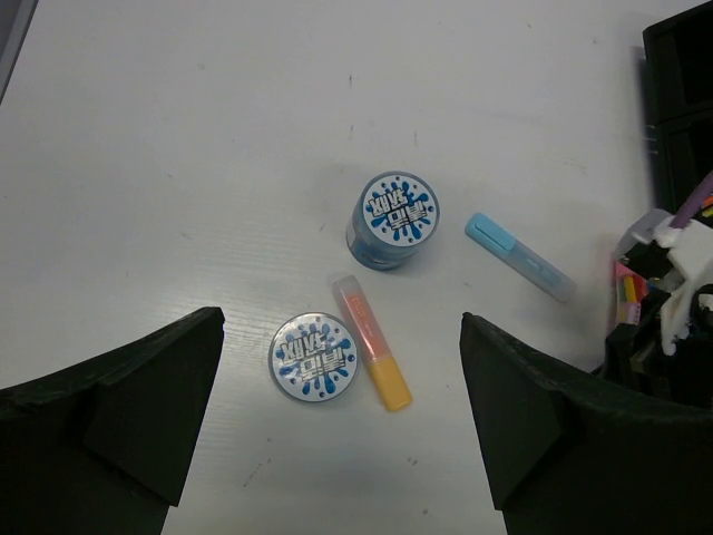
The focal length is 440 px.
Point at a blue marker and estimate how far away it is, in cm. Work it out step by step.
Location: (481, 227)
Edge pixels: (470, 221), (571, 294)
Size in the image = sqrt((571 - 470)^2 + (294 - 221)^2) = 125 px
Real size ≈ 12.0 cm
Depth = focal length * real size / size in the image = 440 * 12.0 / 125 = 42.2 cm
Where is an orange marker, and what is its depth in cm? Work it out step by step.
Location: (382, 368)
Edge pixels: (340, 279), (401, 408)
Size in the image = sqrt((401 - 340)^2 + (408 - 279)^2) = 143 px
Real size ≈ 11.7 cm
Depth = focal length * real size / size in the image = 440 * 11.7 / 143 = 36.0 cm
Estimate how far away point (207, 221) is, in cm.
37.8
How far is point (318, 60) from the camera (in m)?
0.433
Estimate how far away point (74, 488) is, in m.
0.074
